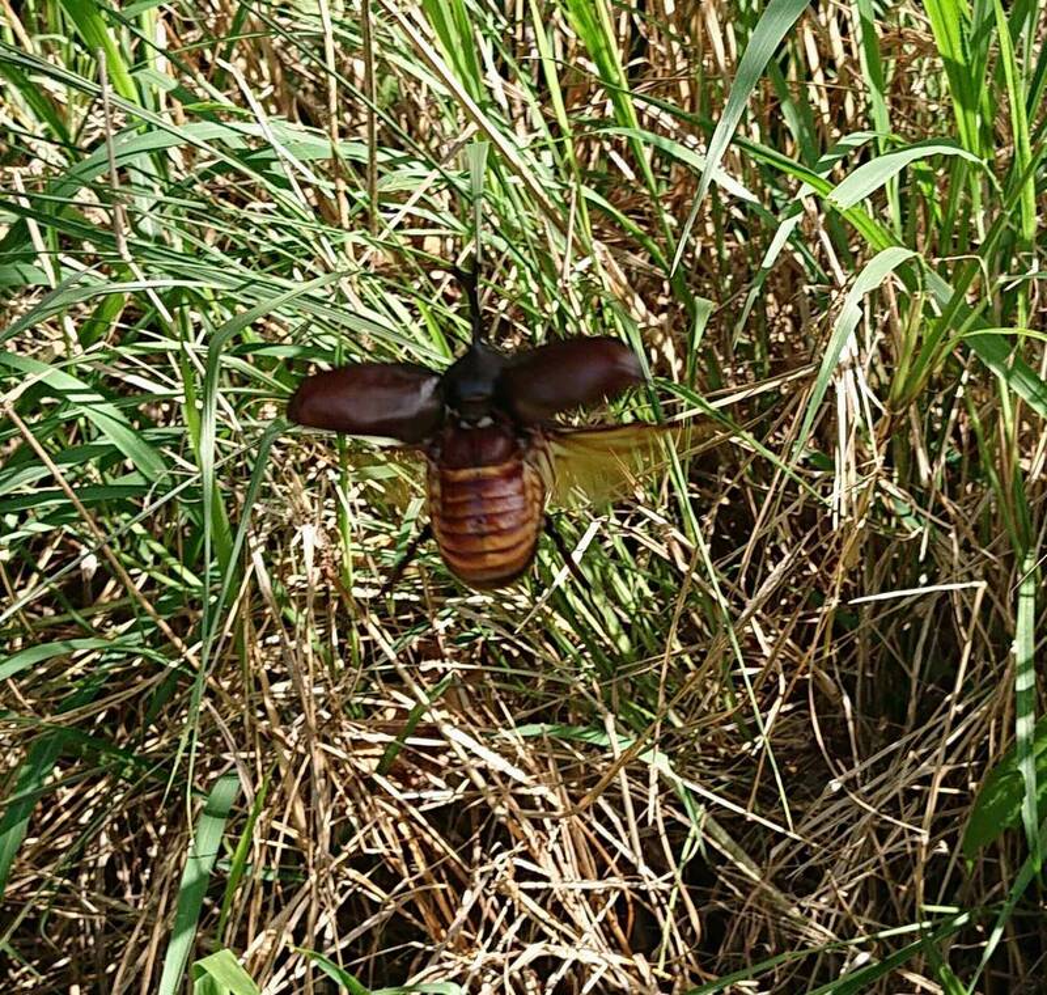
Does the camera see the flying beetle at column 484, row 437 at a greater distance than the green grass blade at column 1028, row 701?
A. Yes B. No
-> B. No
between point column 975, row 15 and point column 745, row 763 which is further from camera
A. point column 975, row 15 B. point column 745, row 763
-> B. point column 745, row 763
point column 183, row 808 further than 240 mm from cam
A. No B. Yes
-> B. Yes
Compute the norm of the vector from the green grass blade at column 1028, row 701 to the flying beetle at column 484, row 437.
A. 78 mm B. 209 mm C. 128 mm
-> C. 128 mm
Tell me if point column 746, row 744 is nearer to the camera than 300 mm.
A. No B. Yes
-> A. No
